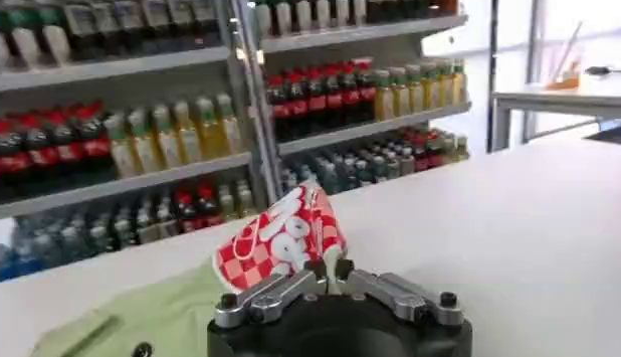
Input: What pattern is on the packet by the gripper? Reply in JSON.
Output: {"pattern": "checkered"}
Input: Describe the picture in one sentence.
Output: A robot gripper is at a red and white checkered packet on a white table beside some light green fabric, with shelves of bottled drinks behind.
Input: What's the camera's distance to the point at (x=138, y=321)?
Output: About 0.314 meters
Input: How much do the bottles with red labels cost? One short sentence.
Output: The photo doesn't show their price, so I can't tell.
